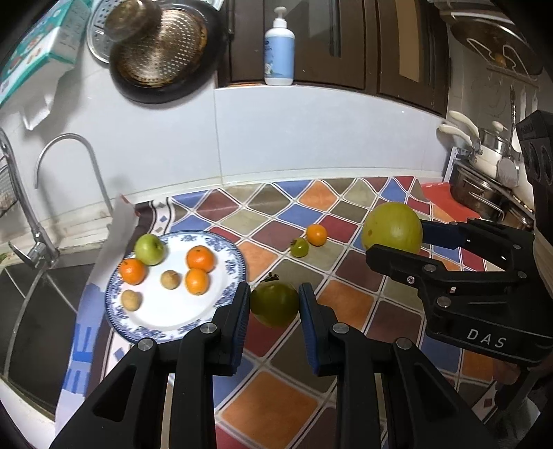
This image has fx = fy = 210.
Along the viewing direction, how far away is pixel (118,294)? 239 mm
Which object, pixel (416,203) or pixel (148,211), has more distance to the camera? Pixel (416,203)
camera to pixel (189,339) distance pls 69 mm
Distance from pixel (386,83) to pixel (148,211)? 686 mm
